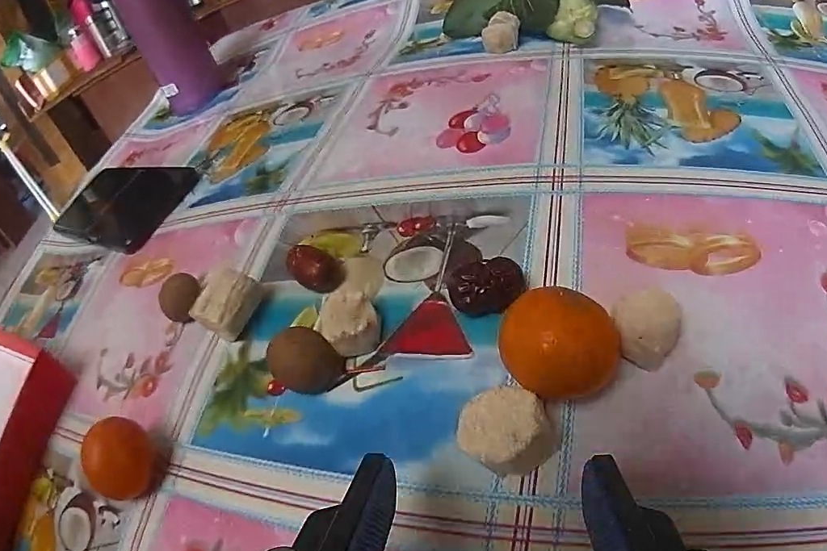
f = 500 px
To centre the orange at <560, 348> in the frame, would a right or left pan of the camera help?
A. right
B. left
A.
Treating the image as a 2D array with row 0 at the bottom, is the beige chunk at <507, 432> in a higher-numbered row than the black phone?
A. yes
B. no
B.
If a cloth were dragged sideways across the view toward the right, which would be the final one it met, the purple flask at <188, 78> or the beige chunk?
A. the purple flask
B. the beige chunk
B.
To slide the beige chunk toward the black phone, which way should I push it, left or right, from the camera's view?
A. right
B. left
B.
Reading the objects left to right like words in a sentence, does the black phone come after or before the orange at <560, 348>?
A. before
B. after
A.
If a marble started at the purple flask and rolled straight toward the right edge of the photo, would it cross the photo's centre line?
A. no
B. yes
B.
